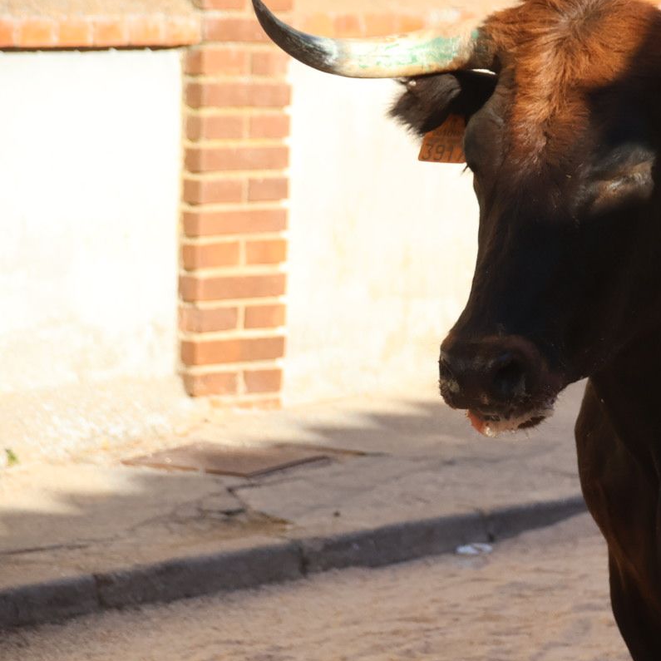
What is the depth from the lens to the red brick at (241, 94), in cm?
1412.0
